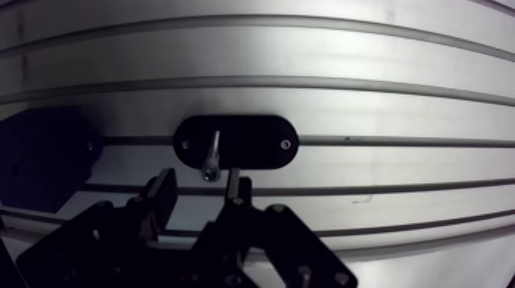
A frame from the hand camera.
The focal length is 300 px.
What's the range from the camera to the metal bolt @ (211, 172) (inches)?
7.8 inches.
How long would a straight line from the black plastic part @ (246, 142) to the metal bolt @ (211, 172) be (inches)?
2.1 inches.
